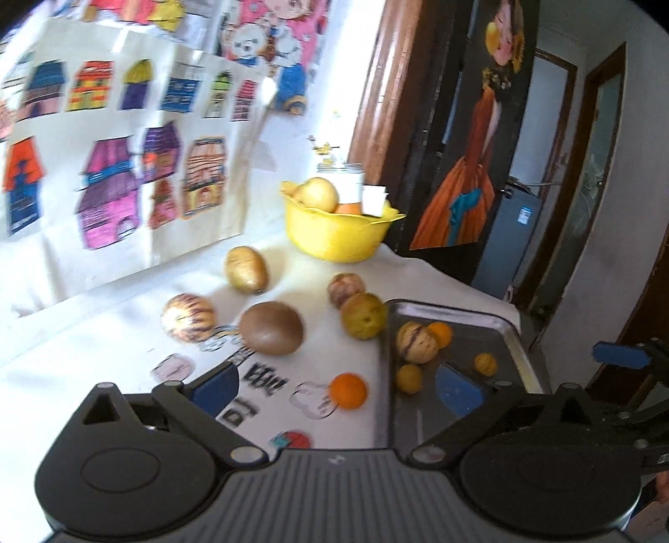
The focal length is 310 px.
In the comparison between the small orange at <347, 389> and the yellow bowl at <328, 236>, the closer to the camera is the small orange.
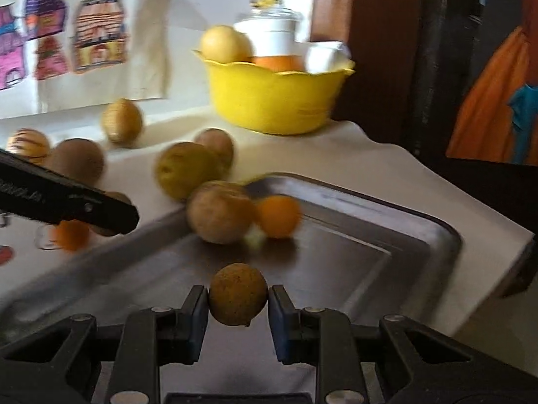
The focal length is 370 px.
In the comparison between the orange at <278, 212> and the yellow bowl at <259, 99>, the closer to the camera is the orange.
